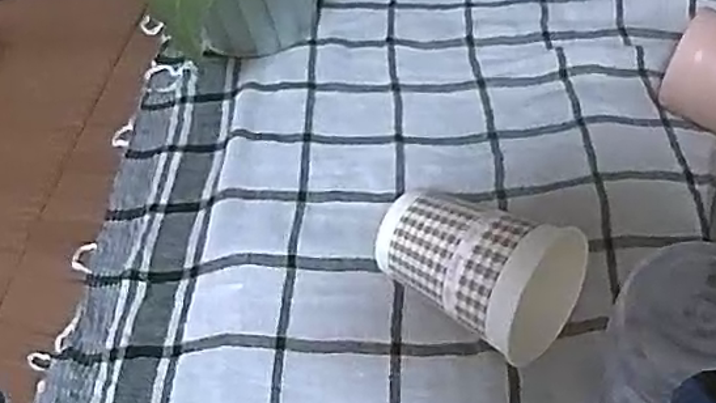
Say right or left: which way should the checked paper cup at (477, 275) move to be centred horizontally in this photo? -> Left
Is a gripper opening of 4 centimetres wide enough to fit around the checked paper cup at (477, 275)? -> No
